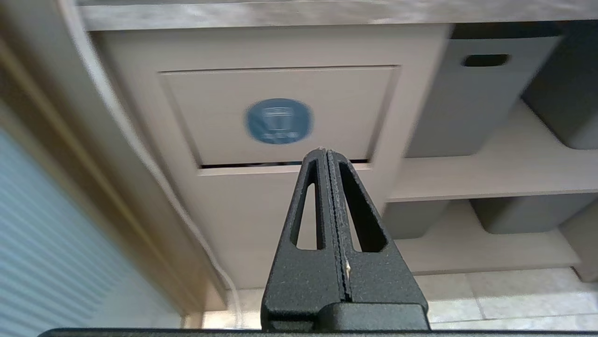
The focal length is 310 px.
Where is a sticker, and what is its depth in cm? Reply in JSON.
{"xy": [279, 116], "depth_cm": 45.4}
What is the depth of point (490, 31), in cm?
48.7
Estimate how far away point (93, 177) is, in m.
0.428
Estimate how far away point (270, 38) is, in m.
0.356
